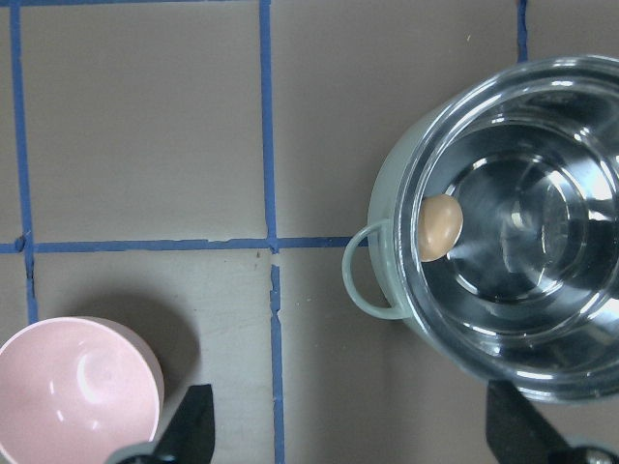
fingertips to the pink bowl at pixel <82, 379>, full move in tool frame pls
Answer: 23.8 cm left, 11.6 cm down, 26.4 cm forward
